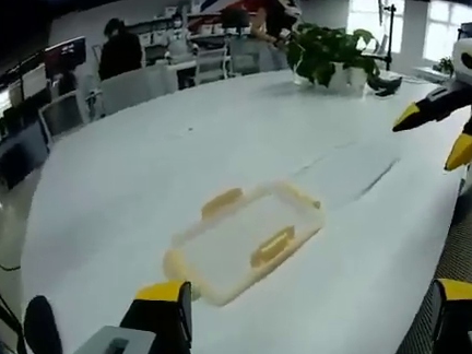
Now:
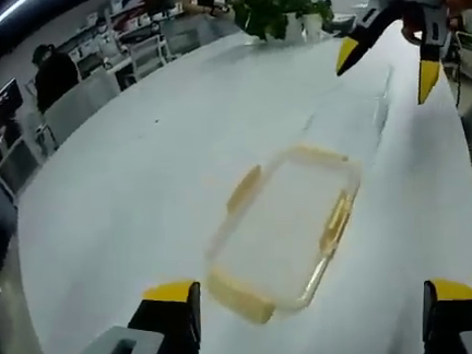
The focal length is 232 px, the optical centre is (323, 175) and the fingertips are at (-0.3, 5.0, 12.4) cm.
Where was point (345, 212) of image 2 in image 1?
[289, 244]
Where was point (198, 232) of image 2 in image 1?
[177, 224]
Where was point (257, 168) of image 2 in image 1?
[236, 191]
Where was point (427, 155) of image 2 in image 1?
[400, 222]
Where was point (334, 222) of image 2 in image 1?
[269, 248]
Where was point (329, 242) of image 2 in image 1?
[263, 262]
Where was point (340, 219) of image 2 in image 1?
[279, 248]
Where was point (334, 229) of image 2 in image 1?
[269, 254]
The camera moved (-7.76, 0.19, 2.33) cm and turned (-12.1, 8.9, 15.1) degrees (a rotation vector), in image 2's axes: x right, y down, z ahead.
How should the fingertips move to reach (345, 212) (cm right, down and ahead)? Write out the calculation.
Match in image 1: (289, 244)
Lens distortion: small
Without the rotation = (289, 244) rotated by (12.1, -8.9, -15.1) degrees = (266, 206)
Disparity in x = 266 - 345 = -79 px
Pixels from centre = 266 - 323 = -57 px
Depth = (focal length * move right - pixels from centre * move ahead) / disparity = (232 * (-7.76) - (-57) * 2.33) / (-79) = (-1800.32 - (-132.81)) / (-79) = -1667.51 / (-79) = 21.1 cm
Right of the camera = (x - centre x) * depth / focal length = (345 - 323) * 21.1 / 232 = 2.0 cm
Down from the camera = (y - centre y) * depth / focal length = (212 - 175) * 21.1 / 232 = 3.4 cm
Offset = (right, down, depth) - fingertips = (2.0, 3.4, 21.1) - (-0.3, 5.0, 12.4) = (2.3, -1.6, 8.7) cm
Would closing now pinch that exact spot? no
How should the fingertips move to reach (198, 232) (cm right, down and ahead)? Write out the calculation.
Match in image 1: (177, 224)
Lens distortion: too large to triangulate
Depth: about 21.4 cm
Right of the camera: about -13.2 cm
Down from the camera: about 6.0 cm
Offset = (right, down, depth) - fingertips = (-13.2, 6.0, 21.4) - (-0.3, 5.0, 12.4) = (-12.9, 1.0, 9.0) cm
Would closing now pinch that exact spot? no
